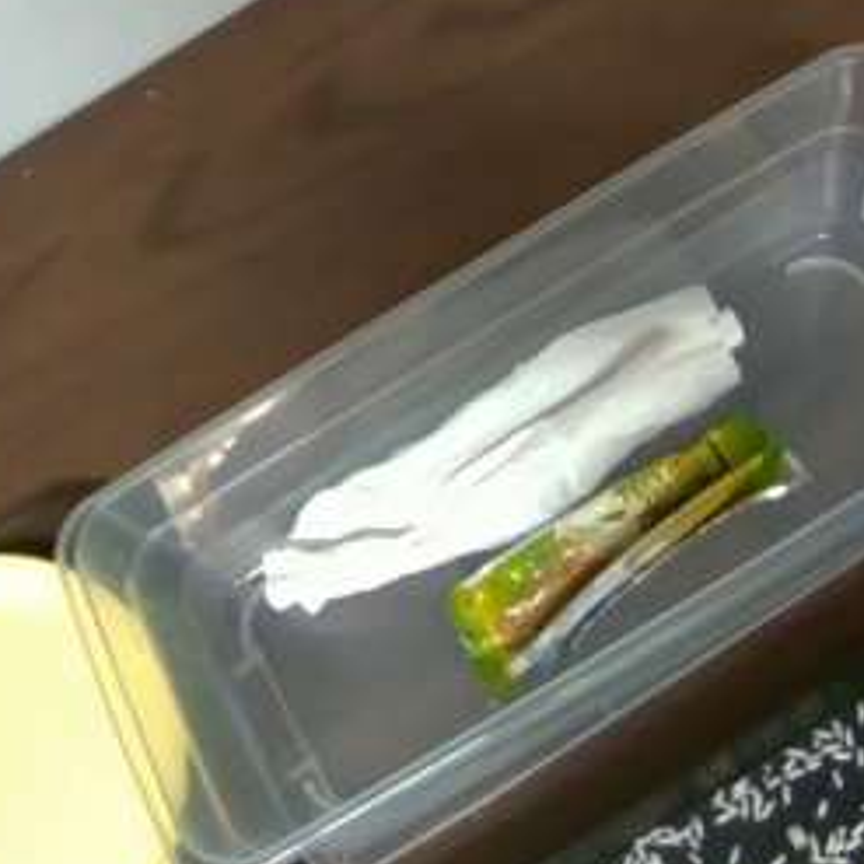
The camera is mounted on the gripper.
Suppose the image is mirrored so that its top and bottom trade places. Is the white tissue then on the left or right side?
right
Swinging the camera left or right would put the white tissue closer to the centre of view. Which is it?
right
